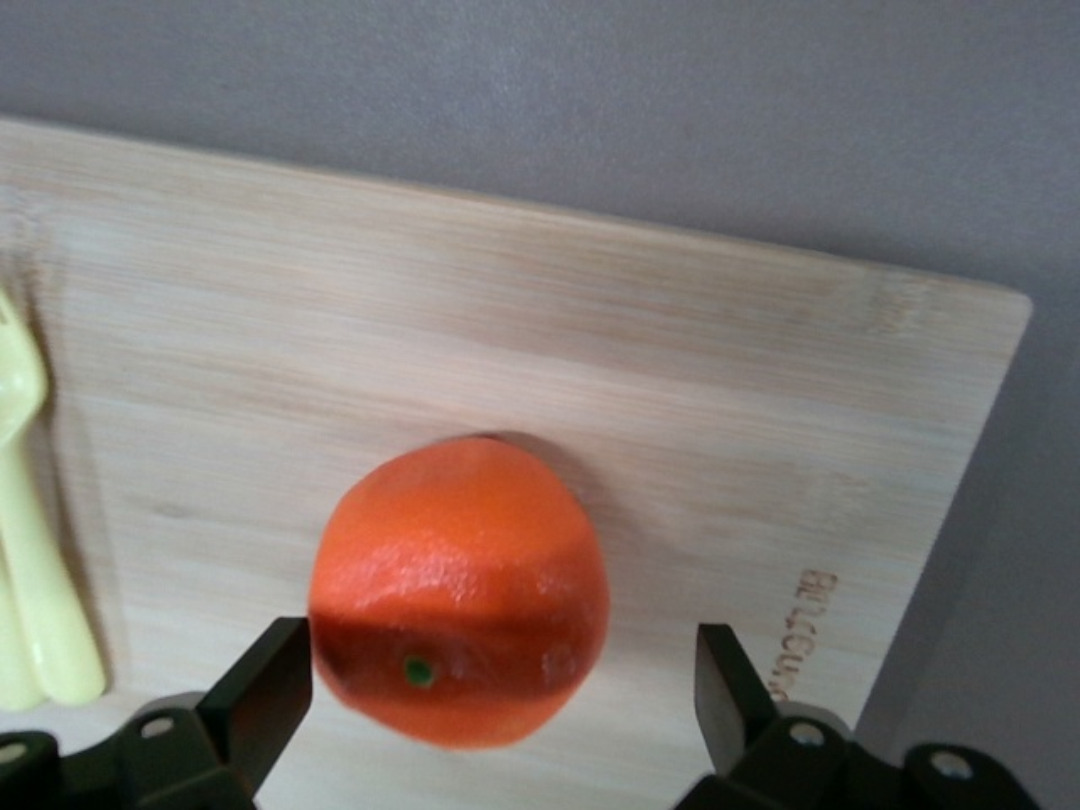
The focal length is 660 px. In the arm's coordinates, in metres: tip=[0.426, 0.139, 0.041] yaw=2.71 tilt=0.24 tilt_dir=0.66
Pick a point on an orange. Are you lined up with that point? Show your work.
Orange: pixel (459, 594)
Spot straight below the gripper: (504, 659)
Gap right in the picture: about -0.006 m
Gap up in the picture: about 0.029 m
Picture right, in the arm's axes = (cos(yaw), sin(yaw)) = (cos(2.71), sin(2.71)) = (-0.908, 0.418)
Picture up, in the arm's axes = (-sin(yaw), cos(yaw)) = (-0.418, -0.908)
Move = gap right * picture right + gap up * picture up = -0.006 * (-0.908, 0.418) + 0.029 * (-0.418, -0.908) = (-0.007, -0.029) m
New position = tip + move = (0.426, 0.139) + (-0.007, -0.029) = (0.419, 0.110) m
Distance to move = sqrt((-0.007)^2 + (-0.029)^2) = 0.030 m
Lined up (within 0.02 m)? 0.030 >= 0.02, so no
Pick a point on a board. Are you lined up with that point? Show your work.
Board: pixel (760, 414)
Spot straight below the gripper: (504, 659)
Gap right in the picture: about 0.065 m
Gap up in the picture: about 0.055 m
Picture right, in the arm's axes = (cos(yaw), sin(yaw)) = (cos(2.71), sin(2.71)) = (-0.908, 0.418)
Picture up, in the arm's axes = (-sin(yaw), cos(yaw)) = (-0.418, -0.908)
Move = gap right * picture right + gap up * picture up = 0.065 * (-0.908, 0.418) + 0.055 * (-0.418, -0.908) = (-0.082, -0.023) m
New position = tip + move = (0.426, 0.139) + (-0.082, -0.023) = (0.344, 0.116) m
Distance to move = sqrt((-0.082)^2 + (-0.023)^2) = 0.085 m
Lined up (within 0.02 m)? 0.085 >= 0.02, so no
